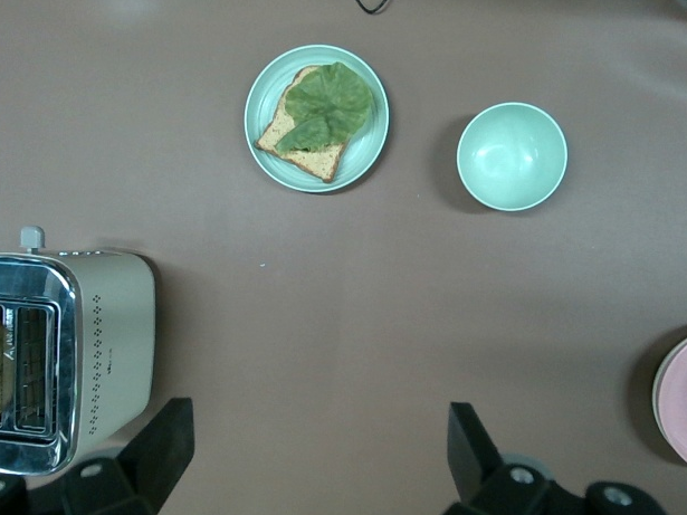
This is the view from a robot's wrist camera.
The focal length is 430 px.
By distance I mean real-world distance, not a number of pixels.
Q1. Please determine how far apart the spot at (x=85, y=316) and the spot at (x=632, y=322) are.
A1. ~27.2 inches

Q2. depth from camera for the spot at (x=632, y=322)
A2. ~22.8 inches

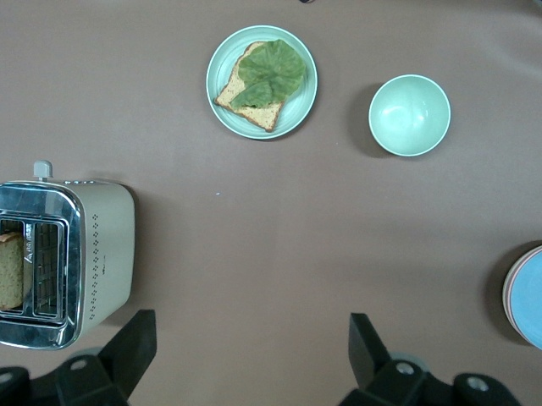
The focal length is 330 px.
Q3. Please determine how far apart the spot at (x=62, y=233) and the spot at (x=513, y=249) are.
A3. ~30.1 inches

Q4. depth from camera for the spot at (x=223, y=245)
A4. ~25.0 inches

